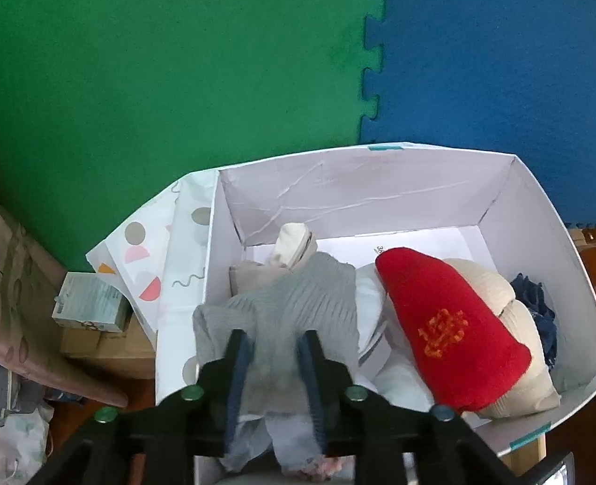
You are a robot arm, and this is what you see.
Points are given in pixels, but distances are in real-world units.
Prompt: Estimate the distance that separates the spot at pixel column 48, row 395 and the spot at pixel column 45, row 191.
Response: 53.5 centimeters.

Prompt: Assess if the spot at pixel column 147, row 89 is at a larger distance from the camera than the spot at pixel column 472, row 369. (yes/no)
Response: Yes.

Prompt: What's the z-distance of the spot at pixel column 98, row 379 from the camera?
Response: 52.3 centimeters.

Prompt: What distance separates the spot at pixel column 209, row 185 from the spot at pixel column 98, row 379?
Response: 57.7 centimeters.

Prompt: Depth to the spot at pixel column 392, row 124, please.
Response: 37.8 centimeters.

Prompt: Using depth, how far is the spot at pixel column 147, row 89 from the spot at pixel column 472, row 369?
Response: 42.4 centimeters.

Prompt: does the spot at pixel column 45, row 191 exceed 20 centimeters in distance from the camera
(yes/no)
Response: Yes.

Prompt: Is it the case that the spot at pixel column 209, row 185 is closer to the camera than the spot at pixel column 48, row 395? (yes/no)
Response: Yes.

